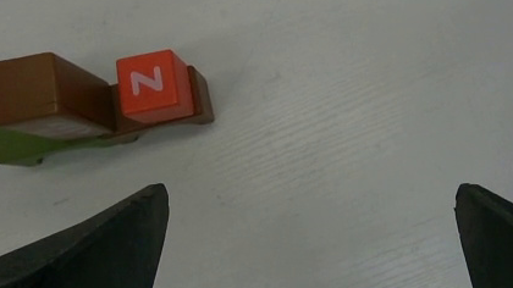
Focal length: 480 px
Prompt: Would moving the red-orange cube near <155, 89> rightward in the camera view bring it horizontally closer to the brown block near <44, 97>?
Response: no

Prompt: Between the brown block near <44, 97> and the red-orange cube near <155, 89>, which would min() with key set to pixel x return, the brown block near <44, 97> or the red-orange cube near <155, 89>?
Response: the brown block

